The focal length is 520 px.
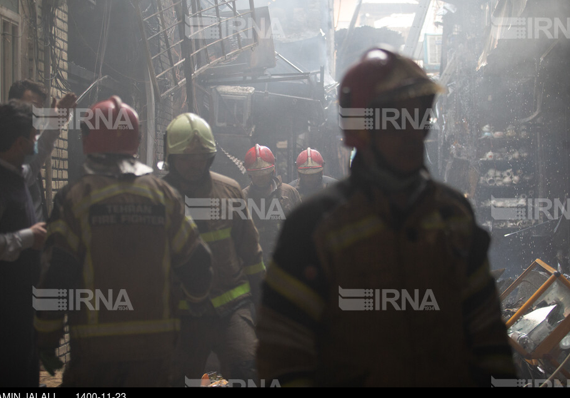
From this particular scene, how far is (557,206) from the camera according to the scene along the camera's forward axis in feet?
36.2

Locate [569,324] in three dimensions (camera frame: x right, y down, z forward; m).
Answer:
(2.80, 1.24, 5.12)

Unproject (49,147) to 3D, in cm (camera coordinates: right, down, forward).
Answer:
(-173, -38, 378)

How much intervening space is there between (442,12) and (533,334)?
19.6 m

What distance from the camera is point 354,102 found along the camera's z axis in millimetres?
1663

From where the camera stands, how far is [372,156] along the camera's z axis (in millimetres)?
1651

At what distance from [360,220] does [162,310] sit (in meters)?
1.44

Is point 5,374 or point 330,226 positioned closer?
point 330,226

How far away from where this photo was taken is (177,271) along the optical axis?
2873 millimetres

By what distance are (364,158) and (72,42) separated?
689 cm

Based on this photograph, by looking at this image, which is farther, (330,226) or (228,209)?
(228,209)

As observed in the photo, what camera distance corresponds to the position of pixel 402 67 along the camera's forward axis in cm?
164

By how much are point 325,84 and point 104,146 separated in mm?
23129

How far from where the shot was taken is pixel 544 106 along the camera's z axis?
36.0ft

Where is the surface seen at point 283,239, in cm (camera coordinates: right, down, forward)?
(0, 12, 159)

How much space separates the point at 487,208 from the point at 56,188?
10.9 m

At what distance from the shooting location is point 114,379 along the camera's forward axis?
2.47m

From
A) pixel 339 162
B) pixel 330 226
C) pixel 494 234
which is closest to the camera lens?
pixel 330 226

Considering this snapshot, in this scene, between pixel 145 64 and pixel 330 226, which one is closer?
pixel 330 226

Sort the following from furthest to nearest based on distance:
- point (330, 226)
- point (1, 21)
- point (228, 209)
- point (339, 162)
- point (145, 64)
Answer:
point (339, 162)
point (145, 64)
point (1, 21)
point (228, 209)
point (330, 226)

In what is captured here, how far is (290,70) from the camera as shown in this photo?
22.3 metres

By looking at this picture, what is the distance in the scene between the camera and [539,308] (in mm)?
5680

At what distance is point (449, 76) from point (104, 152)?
18090 mm
